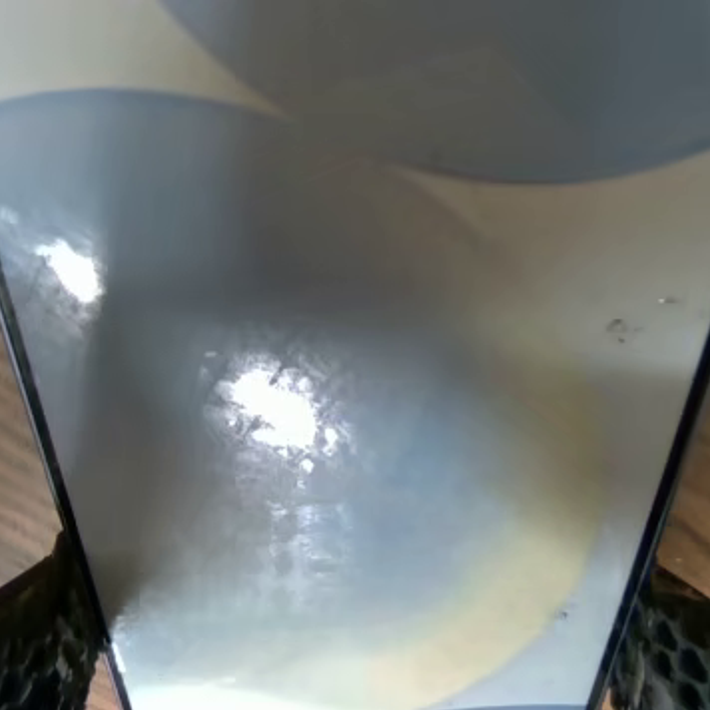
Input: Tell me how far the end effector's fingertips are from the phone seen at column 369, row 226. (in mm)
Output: 55mm.
